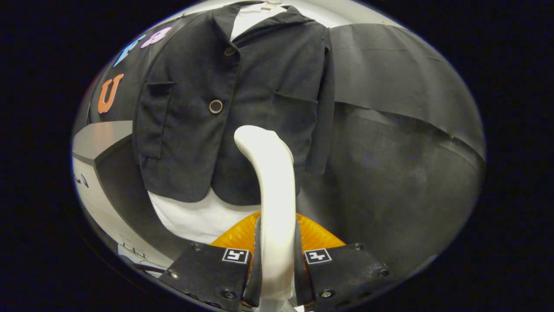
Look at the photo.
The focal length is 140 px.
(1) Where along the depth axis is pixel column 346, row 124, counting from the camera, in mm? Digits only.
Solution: 472
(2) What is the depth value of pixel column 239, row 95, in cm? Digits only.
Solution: 19.4
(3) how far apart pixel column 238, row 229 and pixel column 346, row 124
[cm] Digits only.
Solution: 51.6
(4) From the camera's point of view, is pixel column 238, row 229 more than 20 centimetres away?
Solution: No.
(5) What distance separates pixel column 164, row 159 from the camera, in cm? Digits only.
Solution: 18.5
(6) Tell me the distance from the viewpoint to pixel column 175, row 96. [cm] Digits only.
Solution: 15.2
